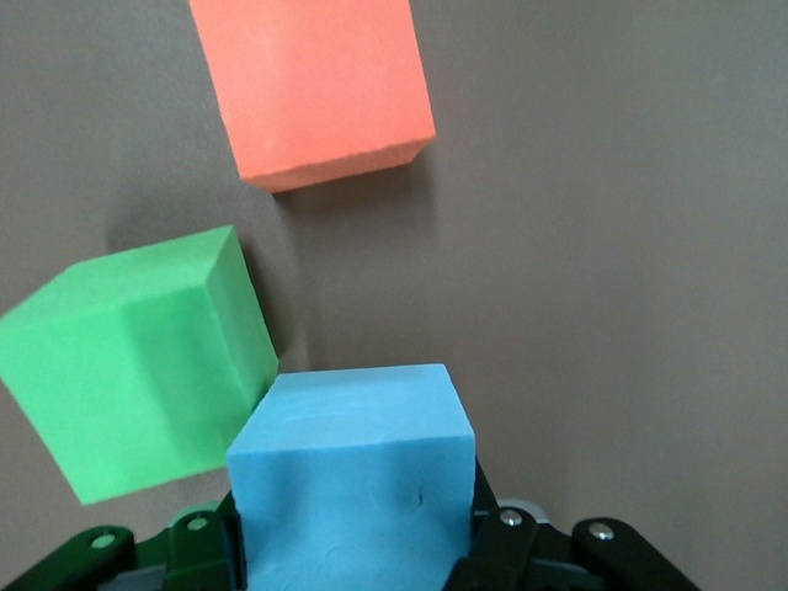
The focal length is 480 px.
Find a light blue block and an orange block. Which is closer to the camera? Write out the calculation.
Light blue block: pixel (351, 462), depth ≈ 11.3 cm
Orange block: pixel (321, 86), depth ≈ 13.7 cm
Compare the depths: 11.3 < 13.7
Closer to the camera: light blue block
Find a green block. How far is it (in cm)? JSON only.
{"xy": [138, 360], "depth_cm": 13.5}
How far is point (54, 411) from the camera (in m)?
0.133
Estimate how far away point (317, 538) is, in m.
0.115
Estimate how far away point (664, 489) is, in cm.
23.5
